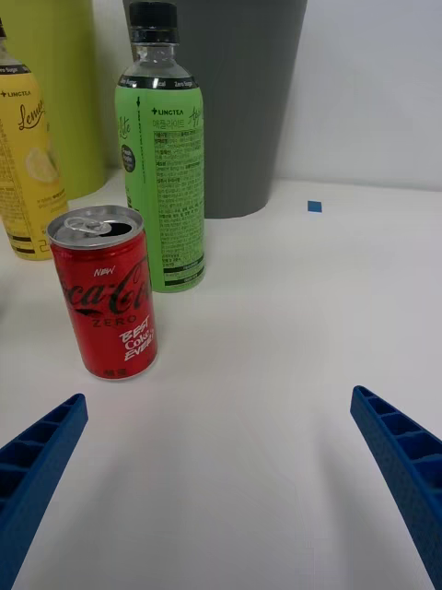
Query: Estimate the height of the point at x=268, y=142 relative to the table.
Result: 88 mm
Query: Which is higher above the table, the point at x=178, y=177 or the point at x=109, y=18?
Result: the point at x=109, y=18
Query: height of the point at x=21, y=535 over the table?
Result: 90 mm
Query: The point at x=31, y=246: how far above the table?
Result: 18 mm
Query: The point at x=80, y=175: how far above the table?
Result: 30 mm
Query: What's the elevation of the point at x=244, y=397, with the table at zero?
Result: 0 mm
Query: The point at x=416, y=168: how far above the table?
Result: 28 mm
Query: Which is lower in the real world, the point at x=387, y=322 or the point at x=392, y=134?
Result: the point at x=387, y=322
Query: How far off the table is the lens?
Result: 192 mm
